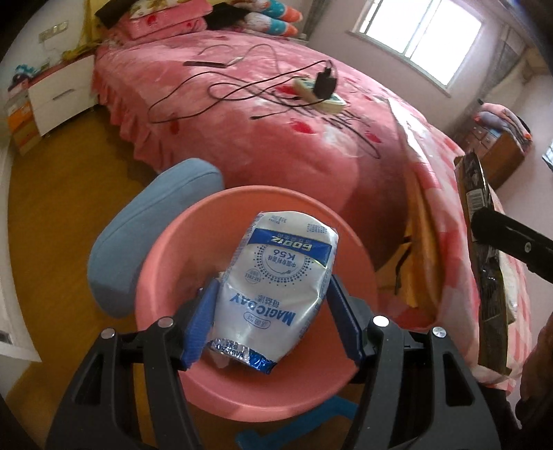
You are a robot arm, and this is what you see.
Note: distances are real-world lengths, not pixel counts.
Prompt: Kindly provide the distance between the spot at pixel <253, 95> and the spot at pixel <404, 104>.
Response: approx. 132.6cm

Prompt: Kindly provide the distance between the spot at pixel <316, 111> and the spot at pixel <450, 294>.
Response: approx. 48.3cm

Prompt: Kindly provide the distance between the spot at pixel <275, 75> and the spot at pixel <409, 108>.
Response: approx. 103.5cm

